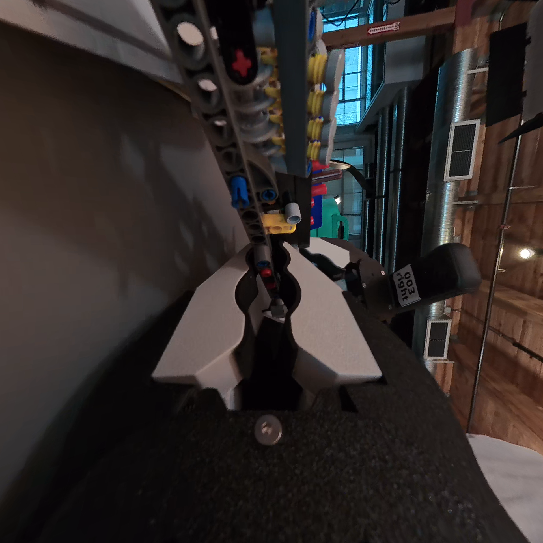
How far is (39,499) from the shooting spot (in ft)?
0.19

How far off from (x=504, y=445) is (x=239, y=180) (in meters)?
0.43

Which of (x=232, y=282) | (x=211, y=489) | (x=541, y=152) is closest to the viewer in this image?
(x=211, y=489)

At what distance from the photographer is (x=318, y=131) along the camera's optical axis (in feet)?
0.22

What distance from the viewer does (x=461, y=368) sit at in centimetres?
376.3

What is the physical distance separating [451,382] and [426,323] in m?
1.53

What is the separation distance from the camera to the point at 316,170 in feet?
0.32

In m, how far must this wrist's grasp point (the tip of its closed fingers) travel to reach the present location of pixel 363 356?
0.10

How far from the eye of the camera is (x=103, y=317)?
0.257 ft

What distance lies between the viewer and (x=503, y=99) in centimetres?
63.4

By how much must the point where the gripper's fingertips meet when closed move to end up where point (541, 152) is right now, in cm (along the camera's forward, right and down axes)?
(241.6, 304.7, -133.0)

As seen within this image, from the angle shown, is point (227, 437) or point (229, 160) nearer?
point (227, 437)

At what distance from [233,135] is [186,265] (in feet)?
0.28

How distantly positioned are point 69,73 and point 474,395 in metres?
4.21

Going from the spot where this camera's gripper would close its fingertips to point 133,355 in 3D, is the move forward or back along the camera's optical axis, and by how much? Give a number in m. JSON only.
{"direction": "back", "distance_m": 0.083}

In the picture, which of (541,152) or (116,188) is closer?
(116,188)

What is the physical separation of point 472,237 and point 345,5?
4.92m

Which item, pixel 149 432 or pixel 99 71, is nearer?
pixel 149 432

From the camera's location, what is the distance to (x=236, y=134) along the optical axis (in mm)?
67

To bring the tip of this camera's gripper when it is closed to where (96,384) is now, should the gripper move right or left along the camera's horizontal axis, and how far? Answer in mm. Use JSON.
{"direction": "left", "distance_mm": 58}

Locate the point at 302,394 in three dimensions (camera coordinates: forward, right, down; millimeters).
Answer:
(228, 31, 123)

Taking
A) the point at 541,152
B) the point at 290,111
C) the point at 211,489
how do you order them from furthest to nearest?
the point at 541,152
the point at 290,111
the point at 211,489

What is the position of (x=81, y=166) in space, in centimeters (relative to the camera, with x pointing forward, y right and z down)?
(7.2, -6.0, -3.3)

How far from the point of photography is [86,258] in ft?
0.24

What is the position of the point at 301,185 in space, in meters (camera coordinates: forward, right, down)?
(0.103, 0.013, -0.039)

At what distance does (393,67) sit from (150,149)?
628.2 cm

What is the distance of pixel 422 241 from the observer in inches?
140.32
